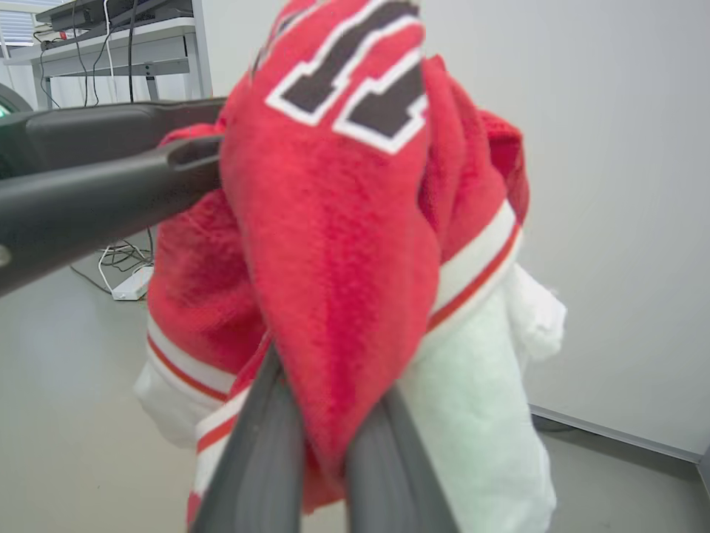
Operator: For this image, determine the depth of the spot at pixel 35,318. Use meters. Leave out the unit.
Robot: 1.051
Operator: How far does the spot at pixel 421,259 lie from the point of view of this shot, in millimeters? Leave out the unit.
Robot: 70
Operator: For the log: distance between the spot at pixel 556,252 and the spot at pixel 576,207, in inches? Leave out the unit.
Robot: 2.8
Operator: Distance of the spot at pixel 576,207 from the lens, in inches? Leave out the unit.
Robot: 20.6
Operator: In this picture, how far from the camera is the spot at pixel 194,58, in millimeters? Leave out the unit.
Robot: 895
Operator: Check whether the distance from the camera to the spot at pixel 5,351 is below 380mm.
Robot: No
